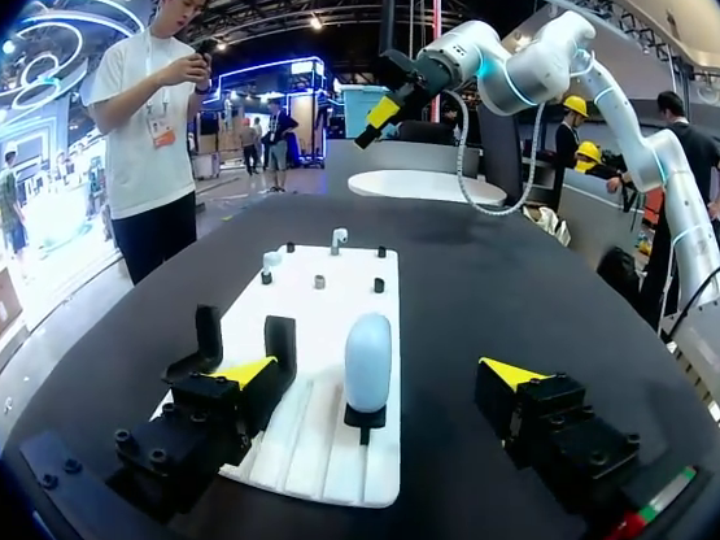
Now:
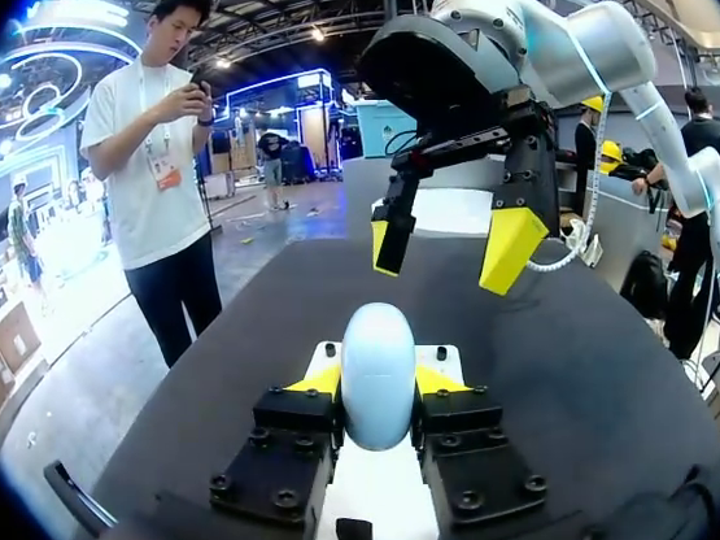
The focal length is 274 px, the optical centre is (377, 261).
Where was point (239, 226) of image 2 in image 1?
[222, 205]
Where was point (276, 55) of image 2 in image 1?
[272, 40]
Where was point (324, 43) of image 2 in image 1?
[321, 32]
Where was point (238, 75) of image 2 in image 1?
[232, 58]
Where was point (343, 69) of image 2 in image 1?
[337, 59]
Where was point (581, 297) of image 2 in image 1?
[525, 243]
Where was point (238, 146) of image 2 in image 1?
[225, 128]
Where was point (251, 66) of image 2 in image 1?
[246, 50]
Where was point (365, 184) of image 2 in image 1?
[345, 167]
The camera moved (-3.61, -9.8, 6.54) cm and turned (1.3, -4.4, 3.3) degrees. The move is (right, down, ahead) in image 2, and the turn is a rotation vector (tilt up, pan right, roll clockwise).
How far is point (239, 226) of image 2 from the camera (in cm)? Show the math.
Match in image 1: (222, 205)
Lens distortion: too large to triangulate
Estimated depth ≈ 340.4 cm
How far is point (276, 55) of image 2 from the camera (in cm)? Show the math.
Match in image 1: (272, 40)
Lens distortion: too large to triangulate
Estimated depth ≈ 496.8 cm
